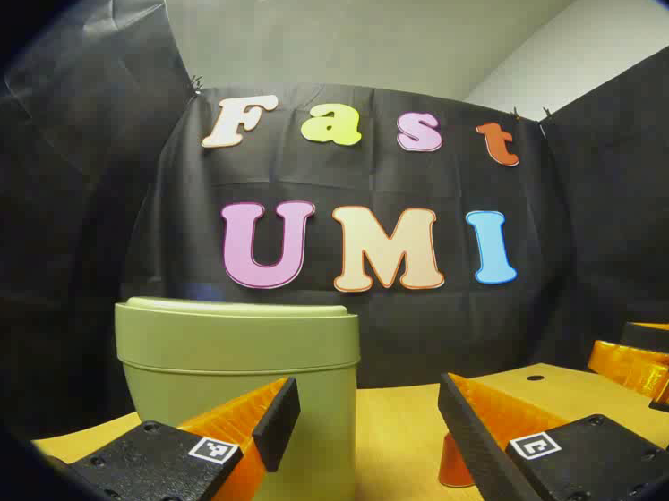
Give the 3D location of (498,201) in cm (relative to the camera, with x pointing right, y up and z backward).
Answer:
(58.3, 20.2, -87.9)

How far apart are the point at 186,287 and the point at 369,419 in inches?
26.45

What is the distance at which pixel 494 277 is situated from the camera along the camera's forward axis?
2.615 ft

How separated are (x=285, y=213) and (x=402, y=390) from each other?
677 mm

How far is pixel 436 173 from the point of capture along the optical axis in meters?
0.917

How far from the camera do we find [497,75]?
1412 mm

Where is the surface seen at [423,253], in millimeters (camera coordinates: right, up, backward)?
(268, -11, -827)

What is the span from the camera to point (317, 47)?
1557 millimetres

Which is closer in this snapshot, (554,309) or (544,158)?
(554,309)

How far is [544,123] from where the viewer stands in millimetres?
914

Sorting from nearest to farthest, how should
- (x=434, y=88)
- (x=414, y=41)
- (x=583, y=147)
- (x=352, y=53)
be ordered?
(x=583, y=147) → (x=414, y=41) → (x=352, y=53) → (x=434, y=88)

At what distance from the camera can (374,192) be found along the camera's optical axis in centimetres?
88.4

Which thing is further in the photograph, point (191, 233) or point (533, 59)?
point (533, 59)

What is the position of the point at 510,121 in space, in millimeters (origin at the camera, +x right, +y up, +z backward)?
(793, 690, -992)

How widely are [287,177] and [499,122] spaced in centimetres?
97.6

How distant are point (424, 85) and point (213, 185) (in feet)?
6.435

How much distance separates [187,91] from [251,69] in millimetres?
1213

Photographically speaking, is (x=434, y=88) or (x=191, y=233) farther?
(x=434, y=88)

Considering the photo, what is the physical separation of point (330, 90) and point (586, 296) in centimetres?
132.0

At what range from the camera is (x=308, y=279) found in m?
0.811

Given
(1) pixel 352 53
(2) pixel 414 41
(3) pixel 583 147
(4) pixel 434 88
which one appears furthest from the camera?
(4) pixel 434 88

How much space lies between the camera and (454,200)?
34.81 inches

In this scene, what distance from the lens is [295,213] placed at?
0.849 metres
